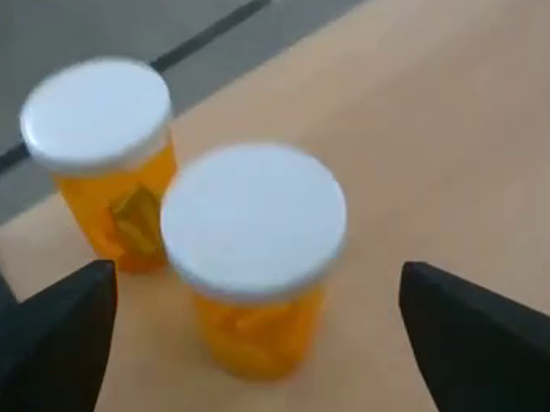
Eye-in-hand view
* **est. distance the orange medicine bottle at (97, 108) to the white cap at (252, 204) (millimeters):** 58
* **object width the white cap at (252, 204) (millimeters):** 44
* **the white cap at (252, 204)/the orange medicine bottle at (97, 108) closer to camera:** white cap
